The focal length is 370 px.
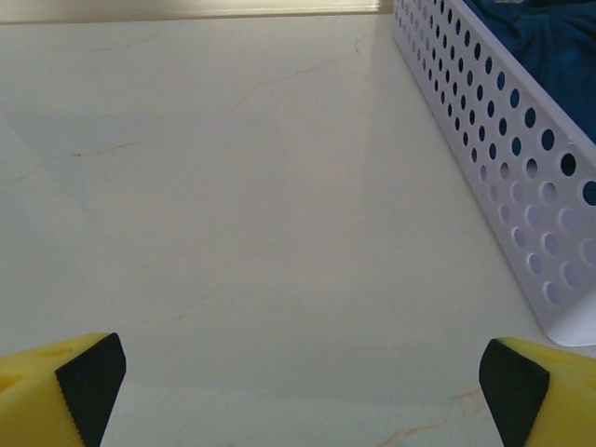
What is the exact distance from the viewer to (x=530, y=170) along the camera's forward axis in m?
0.160

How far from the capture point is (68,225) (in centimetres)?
22.0

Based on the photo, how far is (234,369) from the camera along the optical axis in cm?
16.1

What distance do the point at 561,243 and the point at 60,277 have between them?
0.788 ft

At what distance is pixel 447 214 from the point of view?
0.209m

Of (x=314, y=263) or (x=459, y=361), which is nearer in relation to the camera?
(x=459, y=361)

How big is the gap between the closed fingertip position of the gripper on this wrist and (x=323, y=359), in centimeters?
7.3

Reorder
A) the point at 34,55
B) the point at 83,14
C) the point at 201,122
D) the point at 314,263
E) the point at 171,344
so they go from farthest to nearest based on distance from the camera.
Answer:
the point at 83,14
the point at 34,55
the point at 201,122
the point at 314,263
the point at 171,344

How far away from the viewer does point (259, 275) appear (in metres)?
0.191

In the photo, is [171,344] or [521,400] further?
[171,344]

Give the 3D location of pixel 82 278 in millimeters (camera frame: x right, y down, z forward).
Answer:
(-115, 30, 195)

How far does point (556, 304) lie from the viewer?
0.496ft

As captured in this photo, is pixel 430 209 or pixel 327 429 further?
pixel 430 209

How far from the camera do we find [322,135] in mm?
260

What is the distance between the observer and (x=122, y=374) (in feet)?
0.313

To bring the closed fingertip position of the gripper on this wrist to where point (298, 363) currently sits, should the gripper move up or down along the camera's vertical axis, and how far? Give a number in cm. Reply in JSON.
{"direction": "down", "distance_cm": 2.8}

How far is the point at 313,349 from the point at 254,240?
0.070m

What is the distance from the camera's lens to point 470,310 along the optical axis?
171 millimetres

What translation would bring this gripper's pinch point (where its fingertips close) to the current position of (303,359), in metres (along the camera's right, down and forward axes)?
(0.002, 0.027, 0.068)

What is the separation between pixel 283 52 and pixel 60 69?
0.215 metres

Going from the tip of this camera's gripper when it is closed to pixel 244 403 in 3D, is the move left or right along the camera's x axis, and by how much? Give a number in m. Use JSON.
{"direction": "left", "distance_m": 0.023}

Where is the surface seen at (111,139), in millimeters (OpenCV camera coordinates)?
(-138, -63, 272)

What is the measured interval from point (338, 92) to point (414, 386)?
22.4 cm

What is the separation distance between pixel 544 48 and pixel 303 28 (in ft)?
0.745

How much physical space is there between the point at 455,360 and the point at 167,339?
0.131 metres

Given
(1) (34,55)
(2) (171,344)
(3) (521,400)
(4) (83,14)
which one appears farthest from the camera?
(4) (83,14)

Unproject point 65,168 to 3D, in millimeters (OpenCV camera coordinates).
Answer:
(-161, -39, 254)
